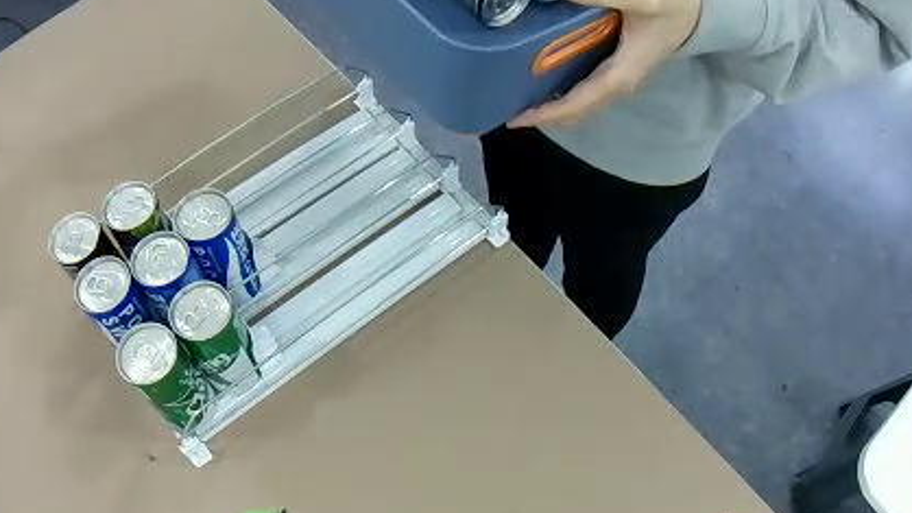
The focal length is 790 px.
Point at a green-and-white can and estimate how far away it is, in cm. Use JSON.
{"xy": [208, 324], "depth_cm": 58.8}
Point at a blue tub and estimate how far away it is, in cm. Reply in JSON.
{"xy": [470, 73], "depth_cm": 50.5}
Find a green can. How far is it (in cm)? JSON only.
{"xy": [153, 363], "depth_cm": 57.0}
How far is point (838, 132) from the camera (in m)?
2.047
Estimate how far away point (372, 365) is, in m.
0.730
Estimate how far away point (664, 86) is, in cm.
72.8
